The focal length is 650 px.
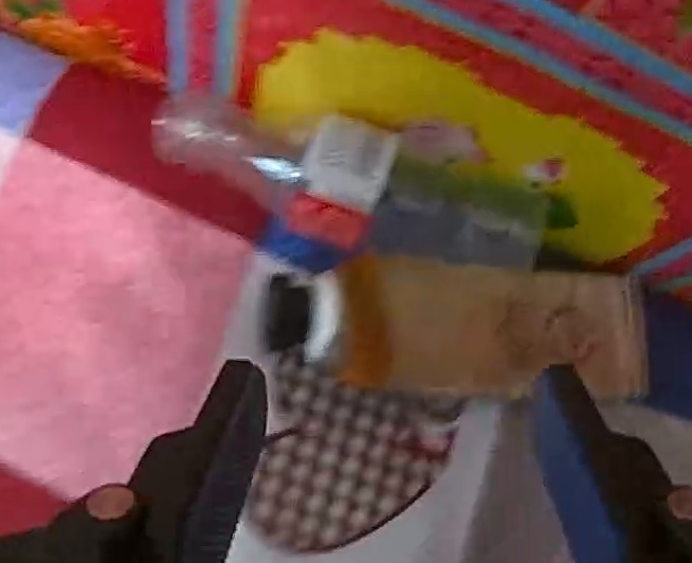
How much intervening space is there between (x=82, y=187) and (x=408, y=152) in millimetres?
83

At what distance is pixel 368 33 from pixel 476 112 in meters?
0.031

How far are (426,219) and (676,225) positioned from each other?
0.066 m

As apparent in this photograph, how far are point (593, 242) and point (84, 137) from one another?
0.140 meters

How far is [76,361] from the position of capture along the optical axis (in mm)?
143

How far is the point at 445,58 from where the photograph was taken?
5.04 inches

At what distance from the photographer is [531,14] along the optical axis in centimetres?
11.0

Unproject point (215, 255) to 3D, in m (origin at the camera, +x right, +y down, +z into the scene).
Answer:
(-0.032, -0.006, 0.156)

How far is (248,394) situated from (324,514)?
52 millimetres

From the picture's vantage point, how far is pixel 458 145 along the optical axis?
152 mm

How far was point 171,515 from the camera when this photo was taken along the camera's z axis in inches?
3.05

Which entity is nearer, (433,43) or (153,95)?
(433,43)

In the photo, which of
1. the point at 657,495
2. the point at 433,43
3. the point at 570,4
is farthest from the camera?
the point at 433,43

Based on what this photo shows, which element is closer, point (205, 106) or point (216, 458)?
point (216, 458)

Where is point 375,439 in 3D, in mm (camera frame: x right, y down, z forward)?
(7, 38, 152)

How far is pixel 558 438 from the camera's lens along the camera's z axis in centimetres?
9.7

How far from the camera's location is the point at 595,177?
14.6cm

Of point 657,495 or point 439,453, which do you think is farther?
point 439,453

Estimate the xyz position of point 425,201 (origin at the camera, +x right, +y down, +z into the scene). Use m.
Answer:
(0.019, -0.019, 0.151)

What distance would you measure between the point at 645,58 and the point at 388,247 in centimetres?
7.0

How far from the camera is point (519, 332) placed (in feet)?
0.500

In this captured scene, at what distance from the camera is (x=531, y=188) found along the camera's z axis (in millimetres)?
157

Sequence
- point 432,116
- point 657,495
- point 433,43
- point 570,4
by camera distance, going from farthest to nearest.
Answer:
point 432,116, point 433,43, point 570,4, point 657,495
